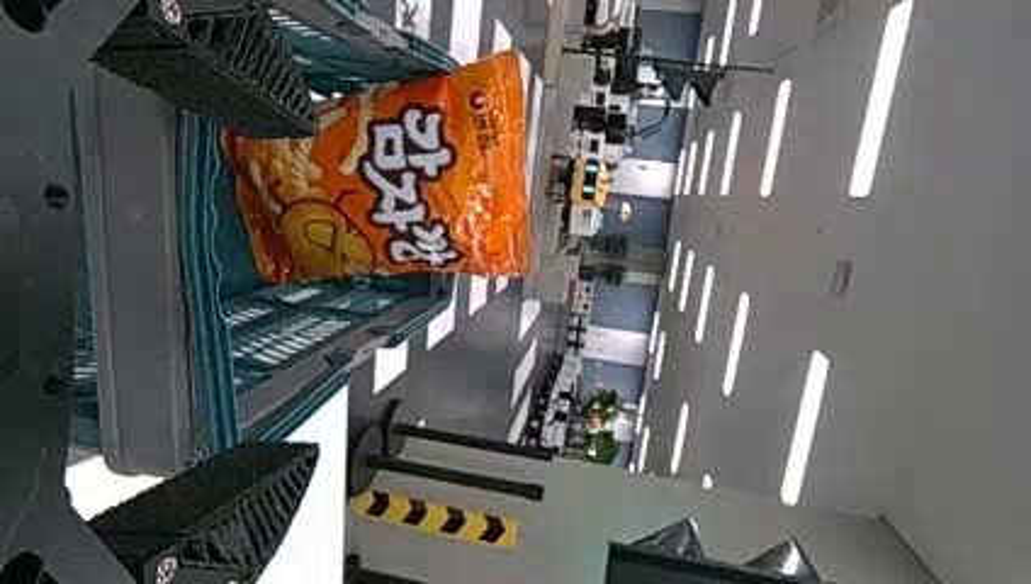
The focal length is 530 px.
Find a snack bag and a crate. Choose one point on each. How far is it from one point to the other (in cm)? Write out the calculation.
Snack bag: at (387, 195), depth ~ 38.3 cm
Crate: at (217, 354), depth ~ 19.2 cm
Gap across the image ~ 9.3 cm
Depth gap = 38.3 - 19.2 = 19.1 cm
Total distance = sqrt(gap across the image**2 + depth gap**2) = sqrt(9.3**2 + 19.1**2) = 21.2 cm
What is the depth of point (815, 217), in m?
4.348
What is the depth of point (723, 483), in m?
5.855
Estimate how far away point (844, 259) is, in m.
3.705
